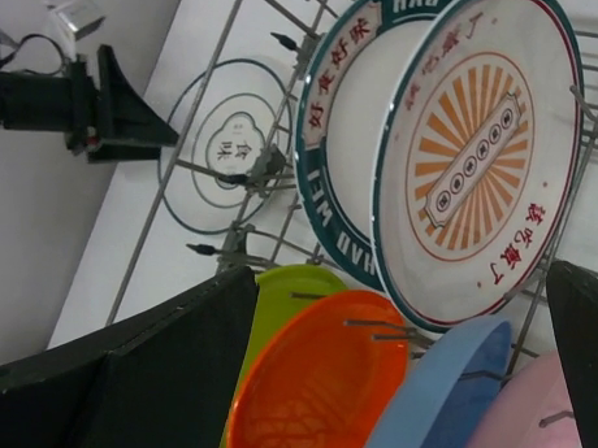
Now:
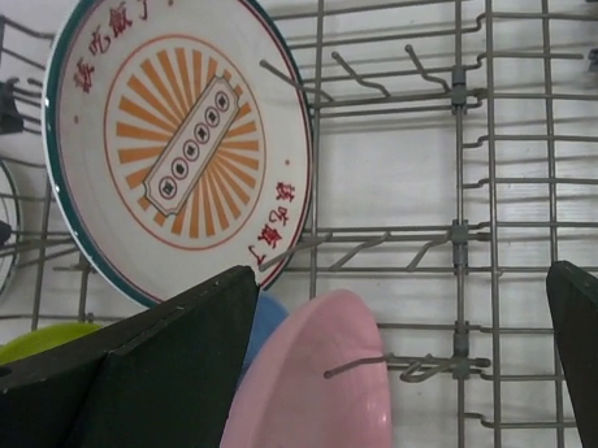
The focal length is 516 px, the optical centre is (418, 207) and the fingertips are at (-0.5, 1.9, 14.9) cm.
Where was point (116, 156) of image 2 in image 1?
[413, 169]
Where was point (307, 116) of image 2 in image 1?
[578, 141]
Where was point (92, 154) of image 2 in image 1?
[397, 168]
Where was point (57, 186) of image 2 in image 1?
[373, 201]
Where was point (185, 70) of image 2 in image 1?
[485, 87]
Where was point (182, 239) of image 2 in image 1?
[441, 250]
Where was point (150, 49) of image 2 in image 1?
[464, 67]
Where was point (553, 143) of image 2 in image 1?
out of view
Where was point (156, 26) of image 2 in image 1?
[475, 44]
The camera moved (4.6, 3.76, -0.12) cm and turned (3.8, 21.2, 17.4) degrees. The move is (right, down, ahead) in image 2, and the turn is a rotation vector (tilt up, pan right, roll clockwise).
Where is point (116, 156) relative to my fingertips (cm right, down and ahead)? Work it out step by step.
Same point in image 1: (413, 169)
Lens distortion: small
With the camera's turn undone = (413, 169) rotated by (-3.8, -21.2, -17.4) degrees = (208, 236)
Parallax in x = 208 - 116 = 92 px
Pixels from centre = 208 - 418 = -210 px
Depth = (focal length · move right - pixels from centre · move ahead) / parallax = (516 · 4.6 - (-210) · (-0.12)) / 92 = (2373.6 - 25.2) / 92 = 2348.4 / 92 = 25.5 cm
Right of the camera ≈ -15.2 cm
Down from the camera ≈ -2.6 cm
From the fingertips = (right, down, depth) - fingertips = (-15.2, -2.6, 25.5) - (-0.5, 1.9, 14.9) = (-14.7, -4.5, 10.6) cm
Is that point where the fingertips would close? no
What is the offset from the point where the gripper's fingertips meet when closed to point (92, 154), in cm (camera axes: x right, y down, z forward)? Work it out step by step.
Same point in image 1: (397, 168)
Lens distortion: small
With the camera's turn undone = (397, 168) rotated by (-3.8, -21.2, -17.4) degrees = (190, 240)
Parallax in x = 190 - 92 = 98 px
Pixels from centre = 190 - 418 = -228 px
Depth = (focal length · move right - pixels from centre · move ahead) / parallax = (516 · 4.6 - (-228) · (-0.12)) / 98 = (2373.6 - 27.36) / 98 = 2346.24 / 98 = 23.9 cm
Right of the camera ≈ -15.3 cm
Down from the camera ≈ -2.5 cm
From the fingertips = (right, down, depth) - fingertips = (-15.3, -2.5, 23.9) - (-0.5, 1.9, 14.9) = (-14.8, -4.4, 9.0) cm
Is that point where the fingertips would close? no
